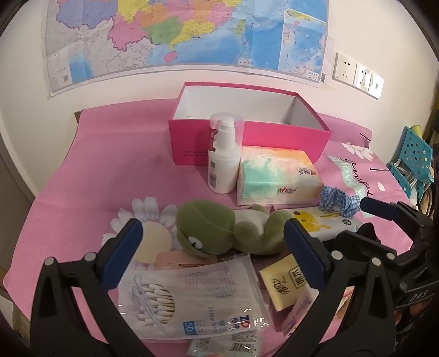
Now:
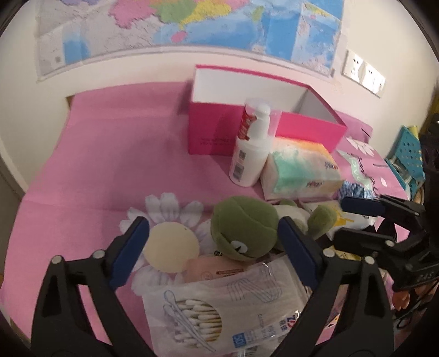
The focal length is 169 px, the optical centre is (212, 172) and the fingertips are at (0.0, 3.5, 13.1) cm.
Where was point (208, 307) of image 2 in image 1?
[166, 292]
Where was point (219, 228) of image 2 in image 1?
[178, 225]
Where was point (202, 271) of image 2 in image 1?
[168, 263]
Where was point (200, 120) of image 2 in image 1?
[180, 134]
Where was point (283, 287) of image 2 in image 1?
[237, 285]
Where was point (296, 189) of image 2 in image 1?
[267, 195]
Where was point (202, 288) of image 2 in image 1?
[164, 275]
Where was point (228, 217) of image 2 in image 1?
[185, 217]
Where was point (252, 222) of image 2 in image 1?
[205, 222]
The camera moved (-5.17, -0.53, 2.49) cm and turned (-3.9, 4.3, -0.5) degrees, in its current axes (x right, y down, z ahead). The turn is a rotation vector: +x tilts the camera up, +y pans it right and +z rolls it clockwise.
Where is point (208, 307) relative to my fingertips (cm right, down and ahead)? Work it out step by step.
Same point in image 1: (166, 292)
Lens distortion: too large to triangulate
Estimated depth ≈ 10.7 cm
Right of the camera ≈ -0.4 cm
Down from the camera ≈ 11.2 cm
From the fingertips = (right, down, depth) - fingertips = (-0.4, 11.2, 10.7) - (0.0, 3.5, 13.1) = (-0.4, 7.7, -2.4) cm
Would the fingertips close on that exact spot? no
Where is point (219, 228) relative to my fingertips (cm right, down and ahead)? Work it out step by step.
Same point in image 1: (178, 225)
Lens distortion: small
With the camera's turn undone = (178, 225) rotated by (3.9, -4.3, 0.5) degrees = (165, 213)
Shift in x = 165 - 219 = -54 px
Pixels from centre = 165 - 212 = -47 px
Depth = (focal length * move right - pixels from centre * move ahead) / shift = (169 * (-5.17) - (-47) * 2.49) / (-54) = (-873.73 - (-117.03)) / (-54) = -756.7 / (-54) = 14.0 cm
Right of the camera ≈ 0.6 cm
Down from the camera ≈ 4.8 cm
From the fingertips = (right, down, depth) - fingertips = (0.6, 4.8, 14.0) - (0.0, 3.5, 13.1) = (0.6, 1.3, 0.9) cm
Would the fingertips close on that exact spot? maybe
